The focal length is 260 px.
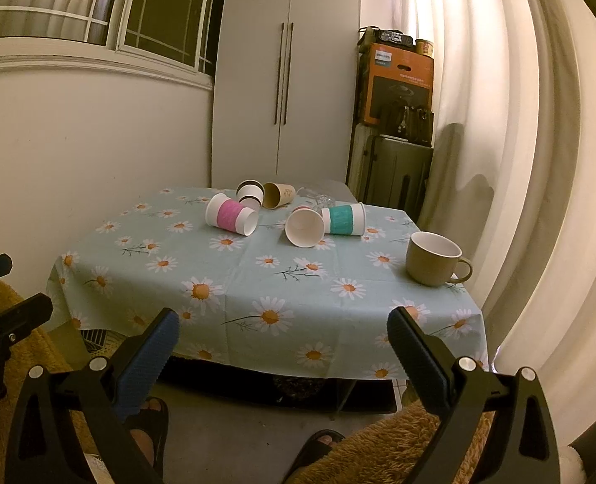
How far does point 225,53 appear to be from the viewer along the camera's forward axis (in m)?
1.427

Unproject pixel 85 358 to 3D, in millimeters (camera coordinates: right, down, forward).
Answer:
(-493, 278, 400)

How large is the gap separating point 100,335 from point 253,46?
1.882 m

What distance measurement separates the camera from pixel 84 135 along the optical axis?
1.976 ft

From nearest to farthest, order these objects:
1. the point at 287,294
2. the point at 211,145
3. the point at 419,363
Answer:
the point at 419,363
the point at 287,294
the point at 211,145

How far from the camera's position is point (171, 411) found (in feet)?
1.612

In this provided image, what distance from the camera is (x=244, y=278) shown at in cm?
38.3

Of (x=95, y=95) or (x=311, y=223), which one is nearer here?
(x=311, y=223)

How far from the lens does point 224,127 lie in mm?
1688

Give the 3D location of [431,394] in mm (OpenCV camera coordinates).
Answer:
(45, 51, 66)

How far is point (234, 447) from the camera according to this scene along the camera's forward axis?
17.41 inches

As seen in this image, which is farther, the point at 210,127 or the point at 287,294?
the point at 210,127

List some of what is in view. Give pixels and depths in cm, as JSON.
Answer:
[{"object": "brown cup", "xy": [279, 195], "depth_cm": 64.7}, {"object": "pink-banded cup", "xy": [229, 215], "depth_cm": 49.1}, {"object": "daisy cloth", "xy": [252, 280], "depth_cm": 38.0}, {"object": "dark-rimmed cup", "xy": [250, 190], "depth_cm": 60.4}, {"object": "tan mug", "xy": [435, 257], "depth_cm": 36.8}, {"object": "teal-banded cup", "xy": [343, 219], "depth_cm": 52.7}]

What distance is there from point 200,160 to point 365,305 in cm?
167.8

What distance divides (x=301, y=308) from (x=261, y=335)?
75 mm

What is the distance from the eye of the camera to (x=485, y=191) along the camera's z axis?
881 millimetres

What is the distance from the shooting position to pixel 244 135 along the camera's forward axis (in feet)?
5.609

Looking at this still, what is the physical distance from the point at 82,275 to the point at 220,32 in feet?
6.210
